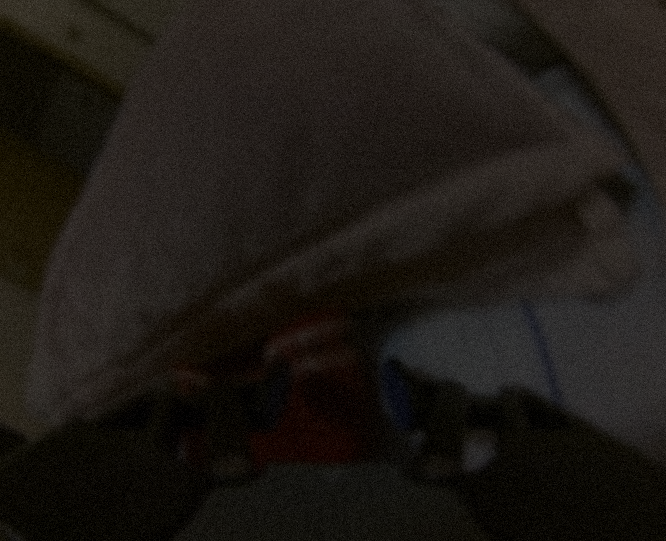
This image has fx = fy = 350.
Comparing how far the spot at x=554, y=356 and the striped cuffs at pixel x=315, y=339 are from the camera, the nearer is the spot at x=554, y=356.
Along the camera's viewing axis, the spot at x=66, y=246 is 278 mm out.
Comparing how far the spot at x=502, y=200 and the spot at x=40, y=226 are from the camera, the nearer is the spot at x=502, y=200.
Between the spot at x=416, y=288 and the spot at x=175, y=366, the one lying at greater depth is the spot at x=175, y=366.
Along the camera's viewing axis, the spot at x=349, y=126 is 115 mm out.
